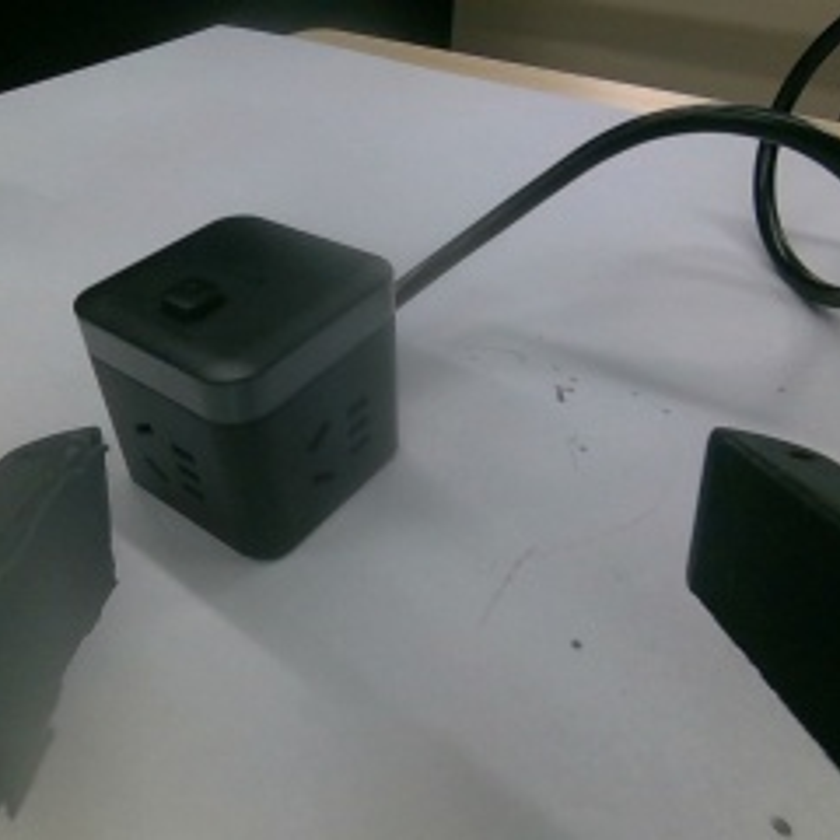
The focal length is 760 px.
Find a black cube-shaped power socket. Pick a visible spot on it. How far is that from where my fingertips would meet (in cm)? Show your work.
Where the fingertips would meet: pixel (391, 463), depth ≈ 11.2 cm
Black cube-shaped power socket: pixel (236, 330), depth ≈ 16.3 cm
Forward = object depth - fingertip depth = 16.3 - 11.2 = 5.1 cm
Right of the fingertips ≈ -2.9 cm
Down from the fingertips ≈ -2.5 cm
Total distance = √(forward² + right² + down²) = √(5.1² + (-2.9)² + (-2.5)²) = 6.4 cm
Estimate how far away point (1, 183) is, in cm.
38.7
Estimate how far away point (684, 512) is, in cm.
18.8
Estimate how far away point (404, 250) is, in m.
0.302
